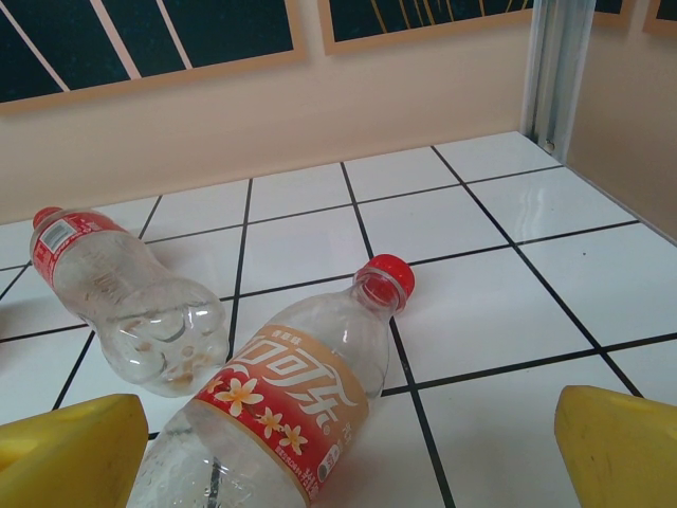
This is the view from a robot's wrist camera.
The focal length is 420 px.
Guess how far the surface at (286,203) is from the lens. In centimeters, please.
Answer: It's about 40cm away.
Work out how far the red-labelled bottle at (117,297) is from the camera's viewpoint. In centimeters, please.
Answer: Close to 23cm.
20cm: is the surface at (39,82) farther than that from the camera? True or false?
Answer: True.
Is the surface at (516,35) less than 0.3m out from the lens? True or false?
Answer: False.
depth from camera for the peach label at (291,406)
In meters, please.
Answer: It's about 0.15m away.
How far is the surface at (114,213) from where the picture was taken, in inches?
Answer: The surface at (114,213) sits about 17in away.
